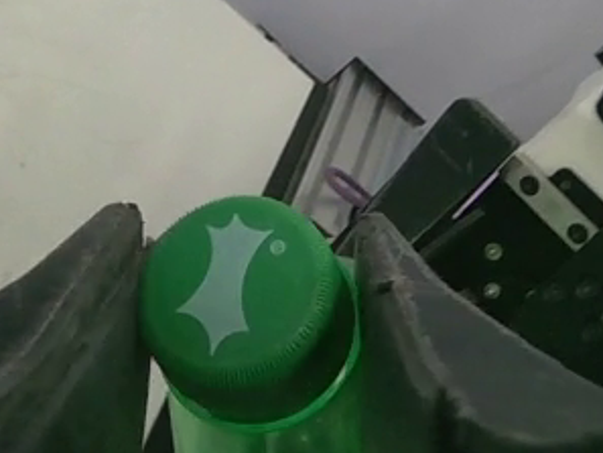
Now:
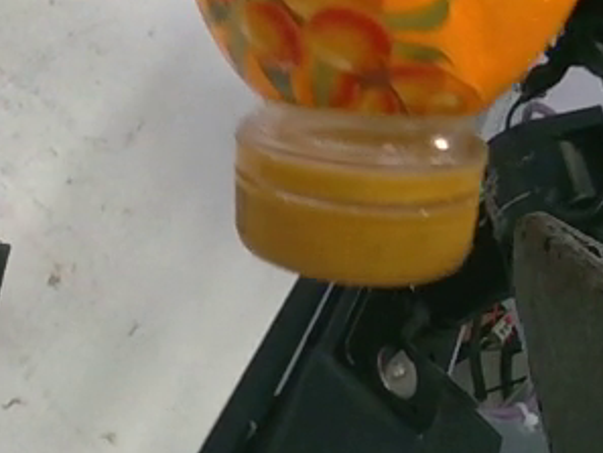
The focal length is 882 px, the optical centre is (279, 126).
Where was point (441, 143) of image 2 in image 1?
moved
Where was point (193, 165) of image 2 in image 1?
hidden
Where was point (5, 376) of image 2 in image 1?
out of view
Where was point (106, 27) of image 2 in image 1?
out of view
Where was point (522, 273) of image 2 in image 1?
on the gripper
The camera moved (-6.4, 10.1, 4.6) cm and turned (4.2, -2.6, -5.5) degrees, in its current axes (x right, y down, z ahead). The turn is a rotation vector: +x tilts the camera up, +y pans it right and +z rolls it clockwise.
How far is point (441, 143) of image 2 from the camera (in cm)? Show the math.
In image 1: it moved, so can't triangulate
Depth by eye ≈ 12.1 cm
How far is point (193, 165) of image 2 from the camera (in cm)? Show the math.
In image 1: hidden, so can't triangulate
Depth by eye ≈ 46.7 cm
